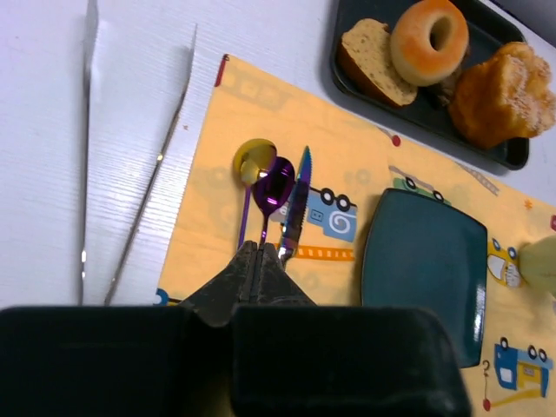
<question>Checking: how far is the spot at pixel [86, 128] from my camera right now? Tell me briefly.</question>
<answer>Approximately 0.281 meters.</answer>
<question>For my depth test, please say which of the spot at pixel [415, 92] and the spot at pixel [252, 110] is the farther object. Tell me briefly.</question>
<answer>The spot at pixel [415, 92].</answer>
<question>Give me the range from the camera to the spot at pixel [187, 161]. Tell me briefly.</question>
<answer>0.310 meters from the camera.</answer>
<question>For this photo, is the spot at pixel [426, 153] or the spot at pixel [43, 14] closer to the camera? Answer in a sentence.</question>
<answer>That's the spot at pixel [43, 14].</answer>
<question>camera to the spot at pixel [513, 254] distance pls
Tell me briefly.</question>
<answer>About 0.474 meters from the camera.</answer>
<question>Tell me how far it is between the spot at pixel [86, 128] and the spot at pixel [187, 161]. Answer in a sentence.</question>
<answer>It's about 0.086 meters.</answer>
